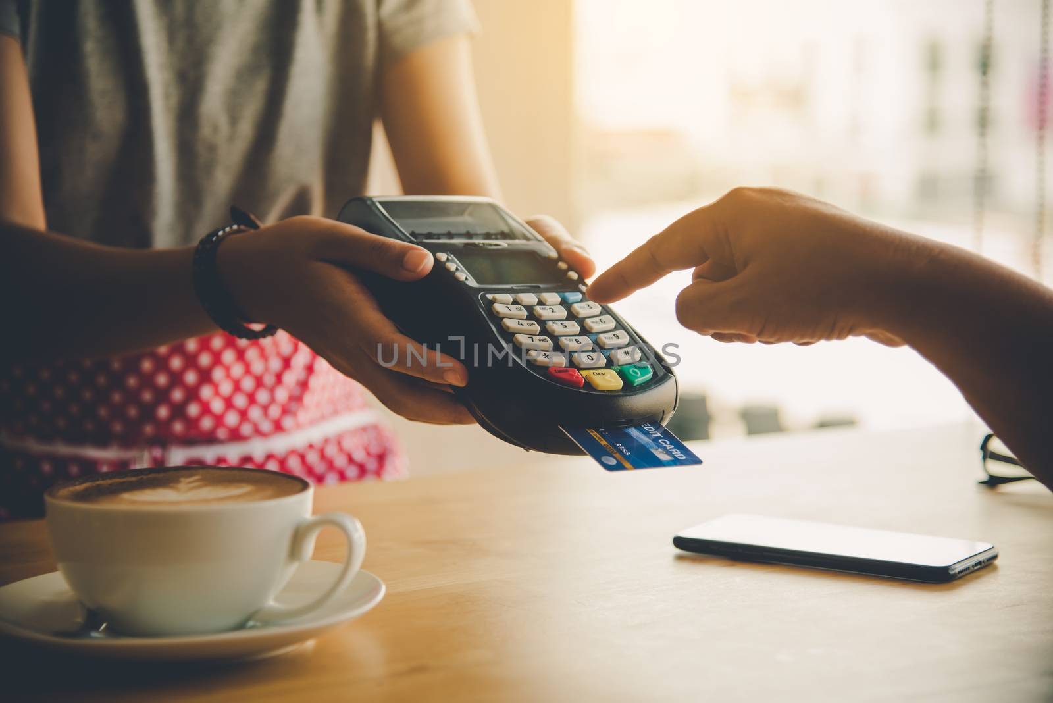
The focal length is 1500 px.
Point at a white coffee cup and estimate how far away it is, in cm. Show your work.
Position in the image: (193, 559)
Edges: (57, 559), (363, 553)
Size in pixels = sqrt((363 - 57)**2 + (559 - 553)**2) = 306 px
Physical size ~ 11.4 cm
Depth = focal length * physical size / size in pixels = 1500 * 11.4 / 306 = 55.9 cm
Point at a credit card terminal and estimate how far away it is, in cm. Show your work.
Position in the image: (514, 323)
Edges: (350, 200), (637, 424)
Size in pixels = sqrt((637 - 350)**2 + (424 - 200)**2) = 364 px
Physical size ~ 16.7 cm
Depth = focal length * physical size / size in pixels = 1500 * 16.7 / 364 = 68.8 cm
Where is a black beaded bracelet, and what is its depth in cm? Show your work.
Position in the image: (215, 283)
Edges: (230, 334), (231, 208)
Size in pixels = sqrt((231 - 230)**2 + (334 - 208)**2) = 126 px
Physical size ~ 6.5 cm
Depth = focal length * physical size / size in pixels = 1500 * 6.5 / 126 = 77.4 cm
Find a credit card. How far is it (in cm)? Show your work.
Position in the image: (633, 447)
Edges: (561, 428), (701, 460)
Size in pixels = sqrt((701 - 561)**2 + (460 - 428)**2) = 144 px
Physical size ~ 6.1 cm
Depth = focal length * physical size / size in pixels = 1500 * 6.1 / 144 = 63.5 cm
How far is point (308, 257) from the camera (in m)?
0.726
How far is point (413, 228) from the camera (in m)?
0.734
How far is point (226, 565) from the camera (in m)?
0.556
